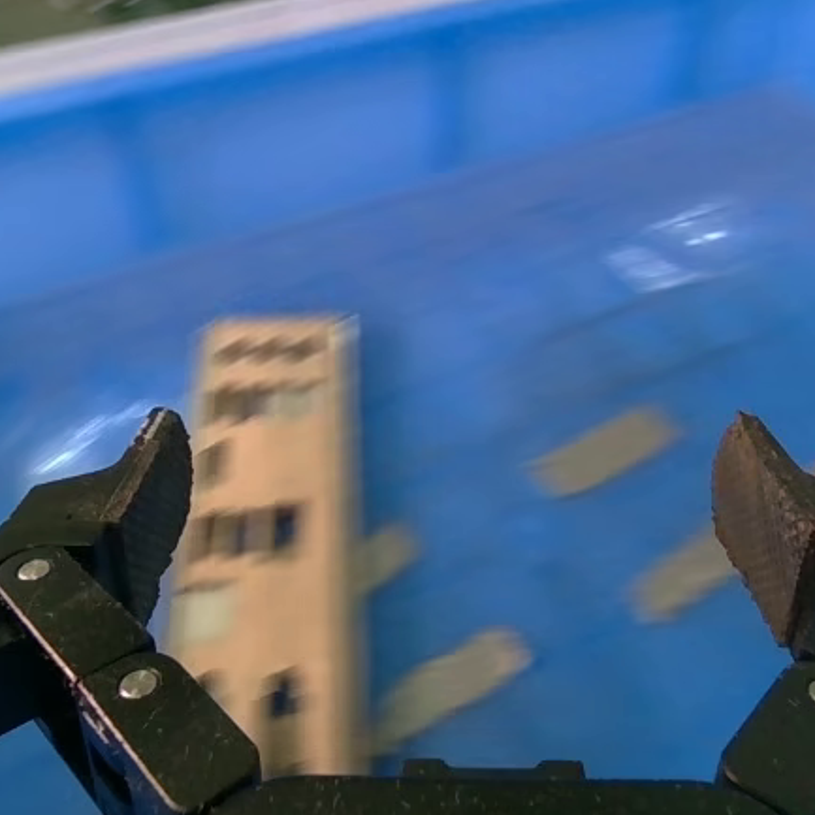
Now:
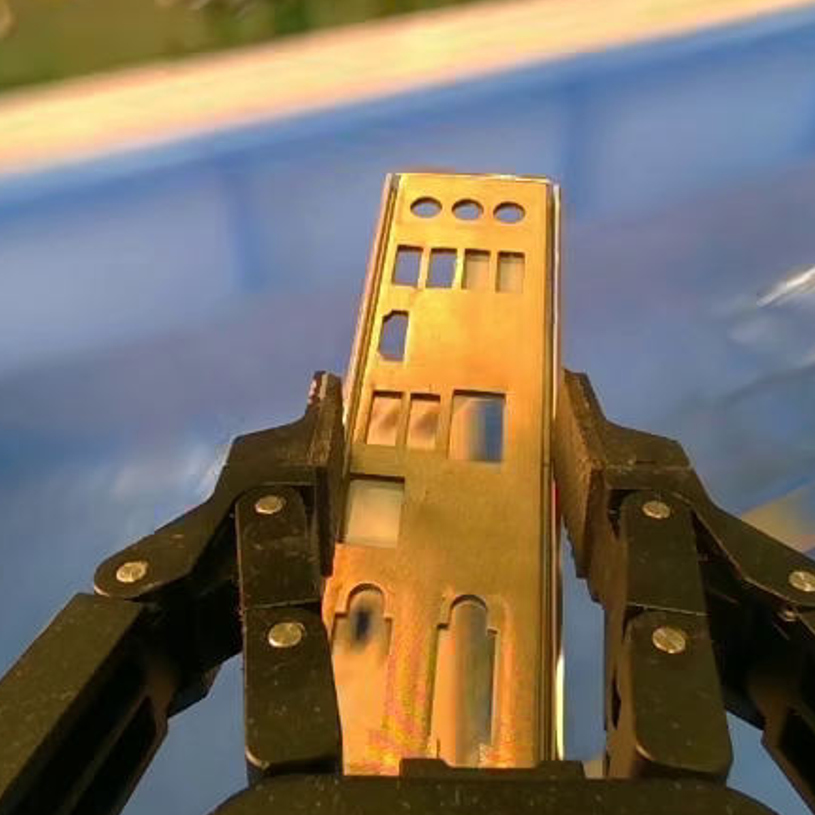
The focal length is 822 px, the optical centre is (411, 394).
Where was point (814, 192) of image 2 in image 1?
[677, 140]
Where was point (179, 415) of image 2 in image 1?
[79, 360]
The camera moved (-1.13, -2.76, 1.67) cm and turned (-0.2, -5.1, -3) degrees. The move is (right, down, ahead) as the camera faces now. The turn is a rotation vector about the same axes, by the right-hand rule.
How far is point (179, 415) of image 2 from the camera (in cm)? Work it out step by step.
Same point in image 1: (79, 360)
Lens distortion: small
With the camera's turn undone = (79, 360) rotated by (0.2, 5.1, 3) degrees = (163, 343)
Shift in y = 343 − 415 = -72 px
Pixels from centre = 343 − 394 = -51 px
Depth = (focal length × move down − pixels from centre × move ahead) ÷ shift = (822 × (-2.76) − (-51) × 1.67) ÷ (-72) = (-2268.72 − (-85.17)) ÷ (-72) = -2183.55 ÷ (-72) = 30.3 cm
